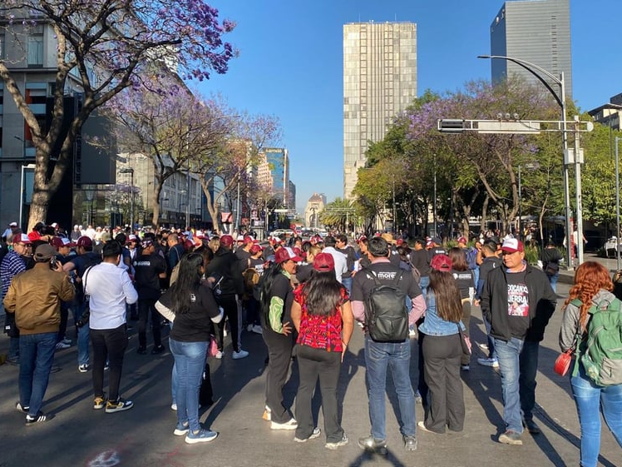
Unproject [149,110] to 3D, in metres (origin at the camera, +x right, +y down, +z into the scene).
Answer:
(-7.71, -5.87, 23.11)

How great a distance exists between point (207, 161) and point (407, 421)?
2492 cm

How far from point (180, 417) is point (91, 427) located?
40.2 inches

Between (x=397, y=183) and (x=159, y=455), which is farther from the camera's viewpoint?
(x=397, y=183)

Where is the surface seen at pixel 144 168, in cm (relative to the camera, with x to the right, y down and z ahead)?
(-2027, -789, 5892)

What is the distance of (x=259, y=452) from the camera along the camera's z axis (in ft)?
14.2

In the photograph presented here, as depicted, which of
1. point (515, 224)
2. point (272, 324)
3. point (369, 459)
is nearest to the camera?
point (369, 459)

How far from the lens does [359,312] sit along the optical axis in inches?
179

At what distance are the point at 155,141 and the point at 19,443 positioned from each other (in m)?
20.4

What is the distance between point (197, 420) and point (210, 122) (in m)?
20.9

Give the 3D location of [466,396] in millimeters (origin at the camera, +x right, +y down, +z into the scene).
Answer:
(1881, 1966, 5829)

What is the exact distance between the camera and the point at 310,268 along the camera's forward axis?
8141mm

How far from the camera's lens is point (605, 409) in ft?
11.9

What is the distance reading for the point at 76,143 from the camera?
32.2 metres

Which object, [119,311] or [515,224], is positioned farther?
[515,224]

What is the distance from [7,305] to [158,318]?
3281mm

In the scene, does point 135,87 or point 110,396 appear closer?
point 110,396

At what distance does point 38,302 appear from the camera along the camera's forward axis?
499 cm

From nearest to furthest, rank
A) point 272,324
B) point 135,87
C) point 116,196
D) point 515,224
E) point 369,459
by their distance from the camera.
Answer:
point 369,459 < point 272,324 < point 135,87 < point 515,224 < point 116,196

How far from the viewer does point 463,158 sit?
2953 centimetres

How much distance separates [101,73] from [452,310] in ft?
60.3

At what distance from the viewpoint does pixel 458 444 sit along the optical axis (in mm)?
4495

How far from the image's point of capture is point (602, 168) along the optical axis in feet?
106
